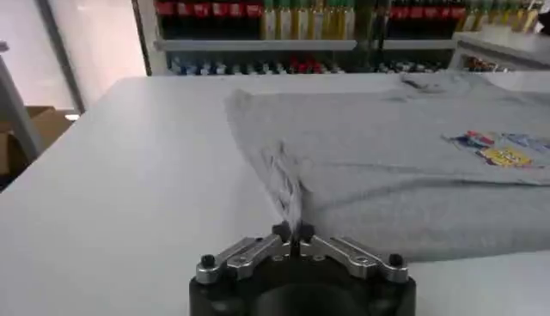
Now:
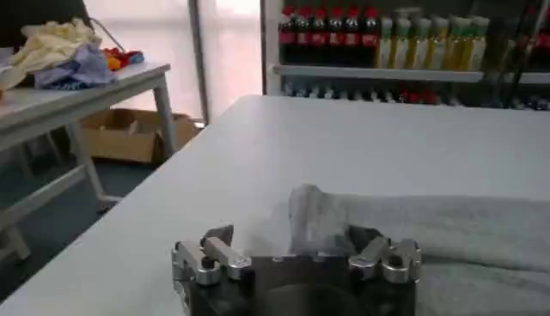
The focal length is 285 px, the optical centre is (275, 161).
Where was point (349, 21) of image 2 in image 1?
out of view
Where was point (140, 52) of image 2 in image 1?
out of view
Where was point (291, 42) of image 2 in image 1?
[171, 13]
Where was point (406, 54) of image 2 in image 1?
[290, 24]
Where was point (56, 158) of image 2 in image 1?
out of view
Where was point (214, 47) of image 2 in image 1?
[72, 20]
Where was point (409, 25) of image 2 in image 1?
out of view
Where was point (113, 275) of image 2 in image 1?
out of view
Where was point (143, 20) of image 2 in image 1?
out of view
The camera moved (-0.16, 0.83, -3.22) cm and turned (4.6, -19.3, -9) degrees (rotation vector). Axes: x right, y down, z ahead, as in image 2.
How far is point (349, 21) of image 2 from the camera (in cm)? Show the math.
In image 1: out of view, so can't triangulate
Estimated depth ≈ 120.6 cm
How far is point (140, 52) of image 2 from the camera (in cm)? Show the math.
In image 1: out of view, so can't triangulate
Estimated depth ≈ 110.3 cm
